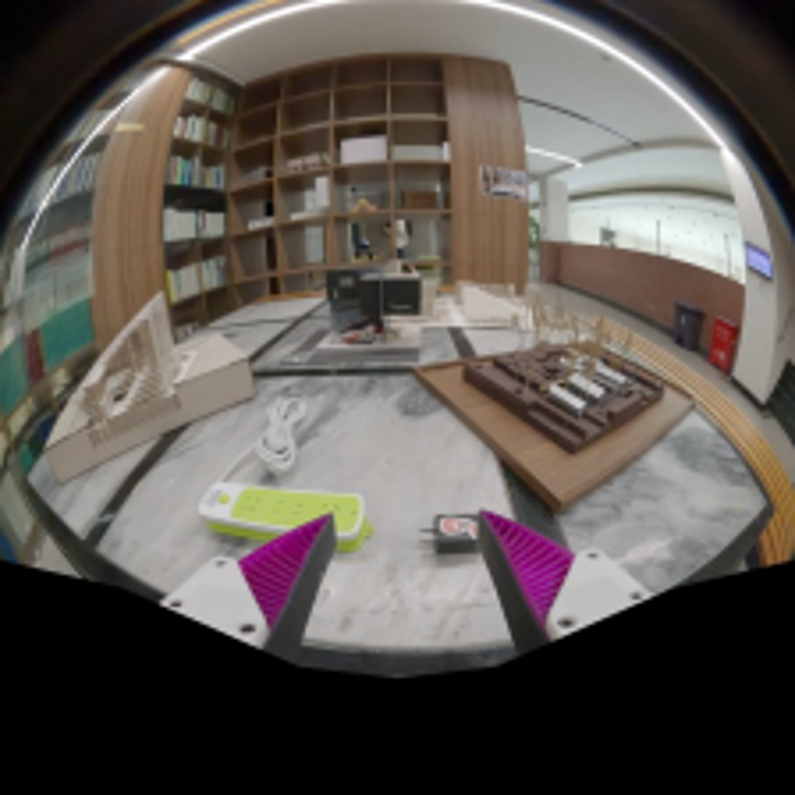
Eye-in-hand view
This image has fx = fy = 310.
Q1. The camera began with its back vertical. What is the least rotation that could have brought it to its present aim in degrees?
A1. 28 degrees

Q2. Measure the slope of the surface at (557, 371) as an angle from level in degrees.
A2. 1 degree

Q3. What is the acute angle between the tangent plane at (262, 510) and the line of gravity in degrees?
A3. 89 degrees

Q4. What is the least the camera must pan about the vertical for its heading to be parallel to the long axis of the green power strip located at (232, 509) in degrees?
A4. 88 degrees

